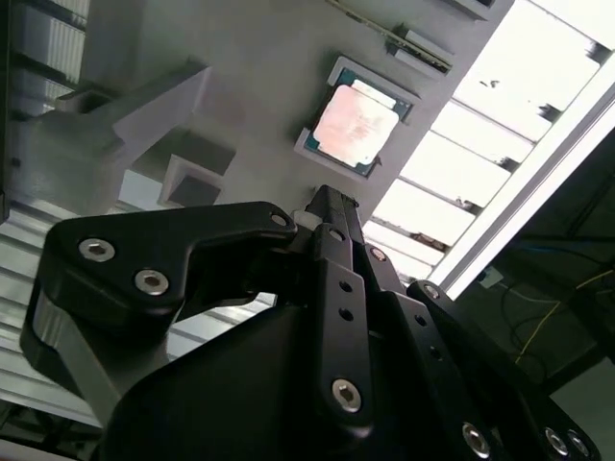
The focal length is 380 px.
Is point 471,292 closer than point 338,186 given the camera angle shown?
No

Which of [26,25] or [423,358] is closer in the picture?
[423,358]

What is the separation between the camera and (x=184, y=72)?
218 millimetres

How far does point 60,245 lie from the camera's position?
6.9 cm

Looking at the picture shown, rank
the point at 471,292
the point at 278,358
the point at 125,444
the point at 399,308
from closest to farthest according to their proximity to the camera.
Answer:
the point at 125,444 < the point at 278,358 < the point at 399,308 < the point at 471,292

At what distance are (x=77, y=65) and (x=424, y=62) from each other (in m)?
0.22

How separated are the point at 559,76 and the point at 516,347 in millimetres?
1561

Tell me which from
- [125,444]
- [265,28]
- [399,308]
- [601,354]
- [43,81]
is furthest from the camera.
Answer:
[601,354]

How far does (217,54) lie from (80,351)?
209mm

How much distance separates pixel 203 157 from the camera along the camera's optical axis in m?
0.24

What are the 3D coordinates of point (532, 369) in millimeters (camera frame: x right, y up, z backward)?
(952, -592, -1580)

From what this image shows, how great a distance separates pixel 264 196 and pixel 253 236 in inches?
7.22

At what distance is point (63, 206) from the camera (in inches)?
5.13

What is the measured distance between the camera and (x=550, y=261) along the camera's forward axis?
1.25 metres

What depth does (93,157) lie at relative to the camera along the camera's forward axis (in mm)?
121

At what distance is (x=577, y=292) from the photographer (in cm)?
130.5

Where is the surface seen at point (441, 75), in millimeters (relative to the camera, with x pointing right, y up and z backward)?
(75, 85, -209)

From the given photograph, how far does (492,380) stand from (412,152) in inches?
7.51

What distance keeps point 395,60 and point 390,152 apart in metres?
0.06

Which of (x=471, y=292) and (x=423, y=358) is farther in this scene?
(x=471, y=292)

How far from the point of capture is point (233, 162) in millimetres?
268

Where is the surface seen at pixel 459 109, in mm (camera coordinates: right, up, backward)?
(101, 78, -247)

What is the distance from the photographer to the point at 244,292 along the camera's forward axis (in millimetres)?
108
